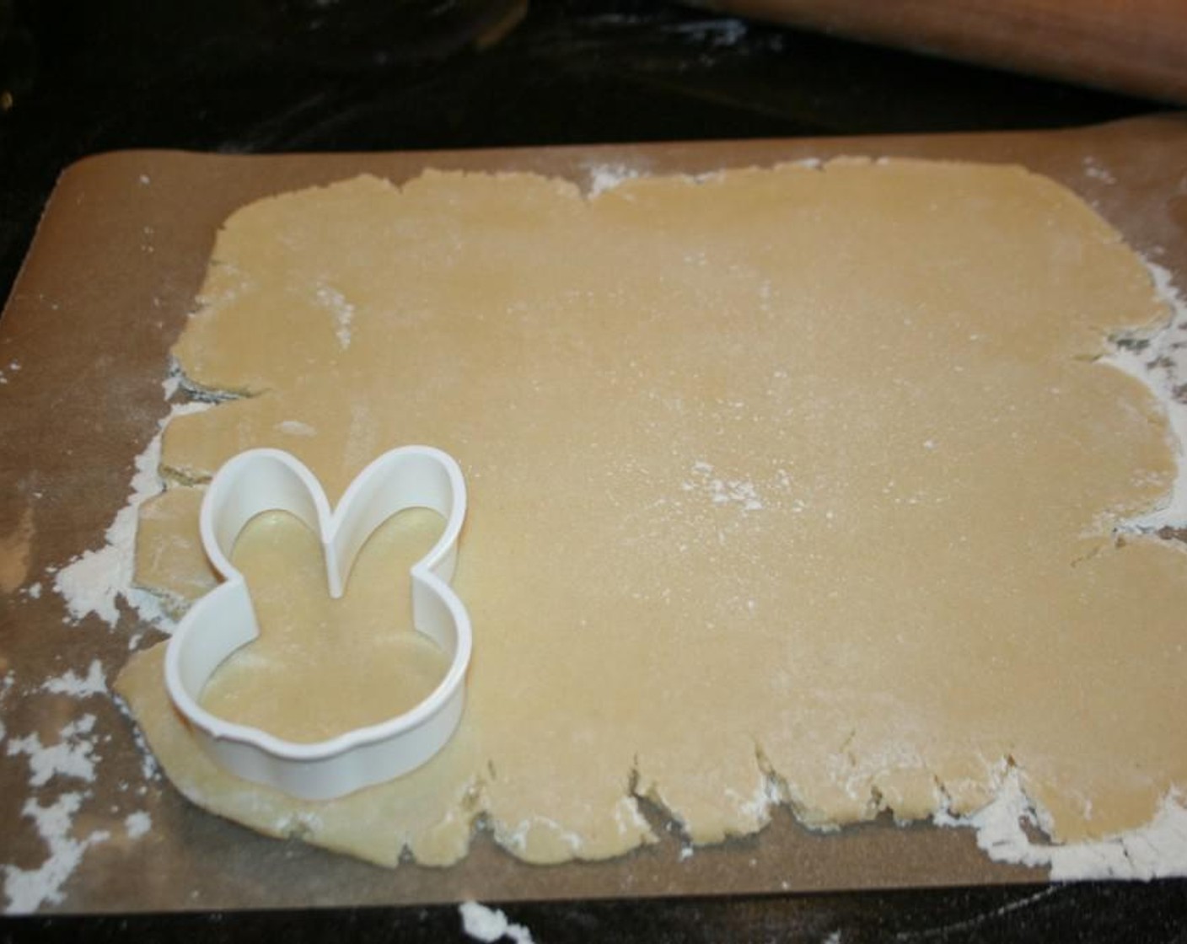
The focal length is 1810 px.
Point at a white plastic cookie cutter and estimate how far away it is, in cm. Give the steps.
Location: (341, 549)
Edges: (291, 792), (372, 462)
Size in pixels = sqrt((372 - 291)**2 + (792 - 462)**2) = 340 px
Actual size ~ 8.0 cm
Distance = focal length * actual size / size in pixels = 1810 * 8.0 / 340 = 42.6 cm
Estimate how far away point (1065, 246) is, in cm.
53.4
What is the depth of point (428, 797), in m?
0.418
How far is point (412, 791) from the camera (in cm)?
41.9
